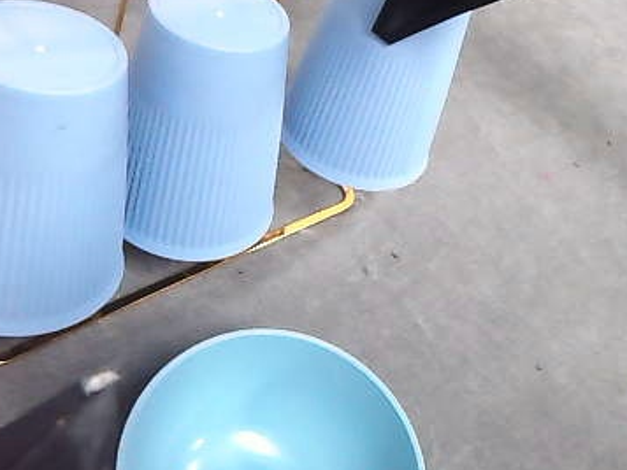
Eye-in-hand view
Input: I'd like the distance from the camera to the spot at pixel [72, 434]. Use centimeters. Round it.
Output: 11 centimeters or so.
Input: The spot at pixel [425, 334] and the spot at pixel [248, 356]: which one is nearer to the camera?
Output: It looks like the spot at pixel [248, 356] is nearer.
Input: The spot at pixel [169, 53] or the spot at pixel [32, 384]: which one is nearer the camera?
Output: the spot at pixel [169, 53]
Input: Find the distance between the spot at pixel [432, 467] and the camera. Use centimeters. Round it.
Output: Depth: 40 centimeters.
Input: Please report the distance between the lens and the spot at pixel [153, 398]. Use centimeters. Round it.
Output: It's roughly 32 centimeters from the lens.
